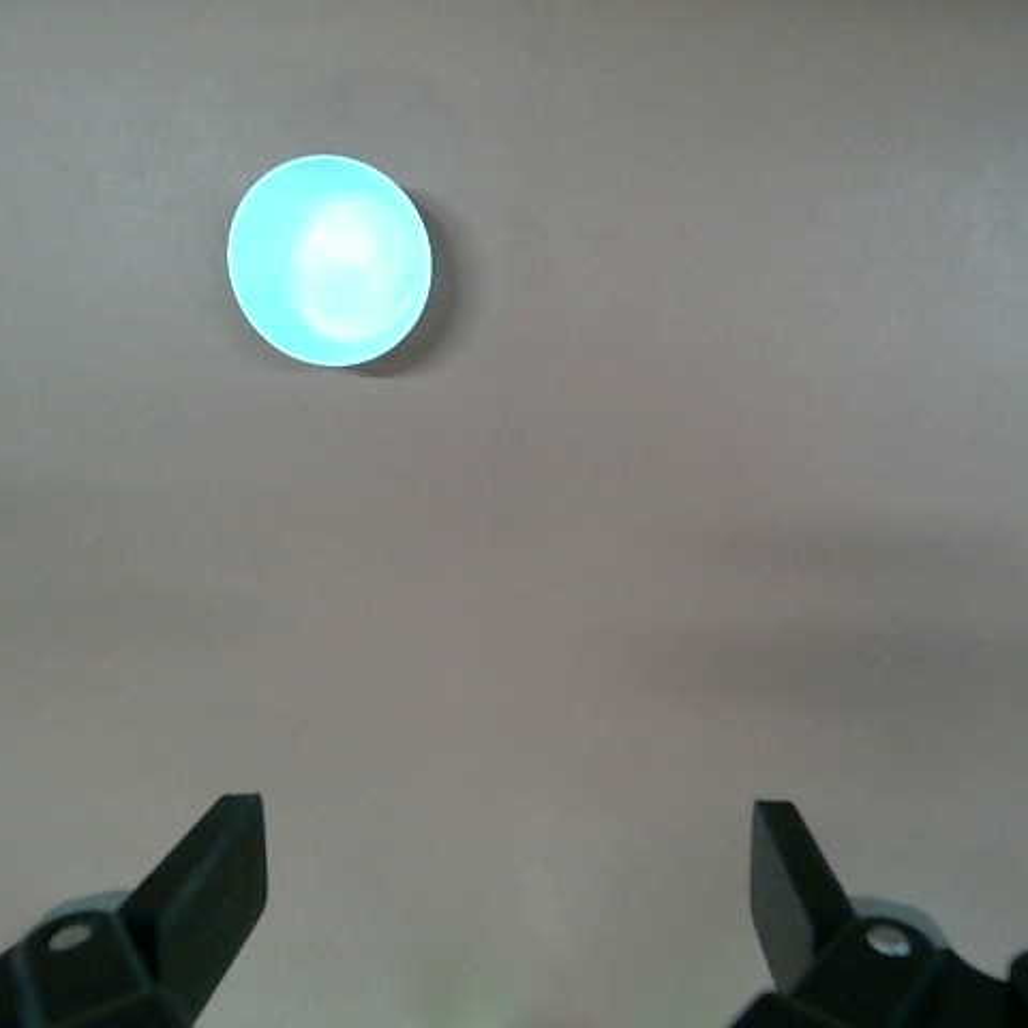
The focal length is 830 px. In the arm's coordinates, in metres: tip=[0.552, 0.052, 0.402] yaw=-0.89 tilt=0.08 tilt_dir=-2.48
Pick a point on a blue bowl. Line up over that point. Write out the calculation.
Blue bowl: pixel (328, 262)
Going straight down, the gripper lands at: (549, 490)
Gap right in the image ≈ -0.137 m
Gap up in the image ≈ 0.148 m
Image right, in the arm's axes = (cos(yaw), sin(yaw)) = (cos(-0.89), sin(-0.89)) = (0.629, -0.777)
Image up, in the arm's axes = (-sin(yaw), cos(yaw)) = (0.777, 0.629)
Move = gap right × image right + gap up × image up = -0.137 × (0.629, -0.777) + 0.148 × (0.777, 0.629) = (0.029, 0.200) m
New position = tip + move = (0.552, 0.052) + (0.029, 0.200) = (0.581, 0.252) m
Distance to move = √(0.029² + 0.200²) = 0.202 m
Lined up before moving (within 0.02 m)? 0.202 ≥ 0.02, so no
